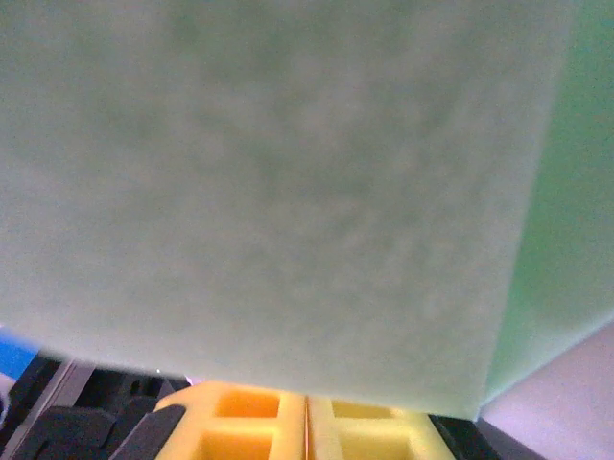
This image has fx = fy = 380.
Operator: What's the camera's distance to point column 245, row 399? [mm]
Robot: 73 millimetres.
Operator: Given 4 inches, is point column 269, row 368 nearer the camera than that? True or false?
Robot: True.
